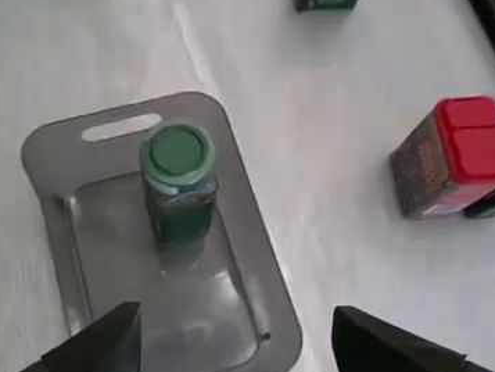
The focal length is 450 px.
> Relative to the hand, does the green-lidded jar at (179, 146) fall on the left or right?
left
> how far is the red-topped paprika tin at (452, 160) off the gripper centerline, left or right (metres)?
0.168 m right
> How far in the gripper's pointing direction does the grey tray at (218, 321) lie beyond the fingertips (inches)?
8.2 in
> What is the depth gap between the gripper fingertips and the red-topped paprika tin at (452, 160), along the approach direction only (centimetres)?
21.5 cm
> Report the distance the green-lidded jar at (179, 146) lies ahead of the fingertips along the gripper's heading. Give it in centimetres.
17.3 cm
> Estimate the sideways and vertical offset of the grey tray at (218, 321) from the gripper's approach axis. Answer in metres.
0.008 m right and 0.120 m down
